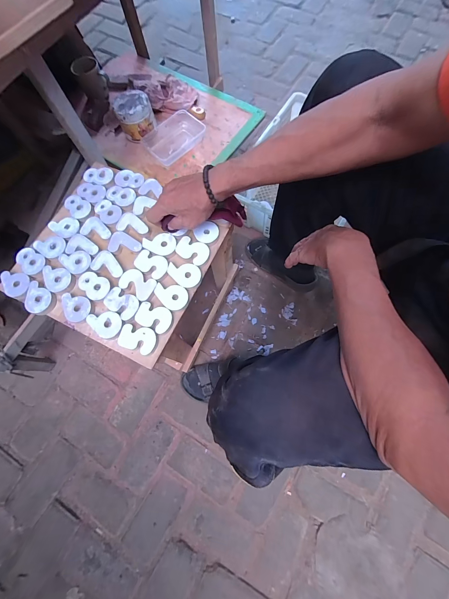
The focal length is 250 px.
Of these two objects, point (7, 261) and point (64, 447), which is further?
point (7, 261)

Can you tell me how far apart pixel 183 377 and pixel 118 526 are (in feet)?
1.325

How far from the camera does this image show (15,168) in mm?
784

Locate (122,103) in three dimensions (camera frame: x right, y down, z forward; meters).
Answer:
(-0.288, -0.551, 0.715)

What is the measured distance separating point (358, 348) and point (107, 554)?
2.734 feet

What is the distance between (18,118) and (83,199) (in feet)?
1.370

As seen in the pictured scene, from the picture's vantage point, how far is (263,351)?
0.774 meters

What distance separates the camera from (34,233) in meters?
0.750

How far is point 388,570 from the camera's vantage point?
2.046ft

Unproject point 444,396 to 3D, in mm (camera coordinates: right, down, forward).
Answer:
(192, 84, 221)

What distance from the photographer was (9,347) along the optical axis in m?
0.618

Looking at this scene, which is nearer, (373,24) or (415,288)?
(415,288)

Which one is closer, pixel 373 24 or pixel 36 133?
pixel 36 133

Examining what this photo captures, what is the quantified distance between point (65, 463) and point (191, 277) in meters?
0.697

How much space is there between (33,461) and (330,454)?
86.2 cm

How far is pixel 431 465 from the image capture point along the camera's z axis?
0.653ft

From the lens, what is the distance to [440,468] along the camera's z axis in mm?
194

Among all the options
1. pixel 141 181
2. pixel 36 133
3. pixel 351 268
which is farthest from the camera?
pixel 36 133

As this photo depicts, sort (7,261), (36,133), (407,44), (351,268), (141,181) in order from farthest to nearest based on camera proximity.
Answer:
(407,44) > (7,261) > (36,133) > (141,181) > (351,268)

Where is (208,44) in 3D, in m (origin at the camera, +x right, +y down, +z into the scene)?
(-0.048, -0.766, 0.763)

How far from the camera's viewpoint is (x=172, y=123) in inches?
30.48

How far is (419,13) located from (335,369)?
2.046 metres

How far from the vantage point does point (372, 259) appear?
0.995ft
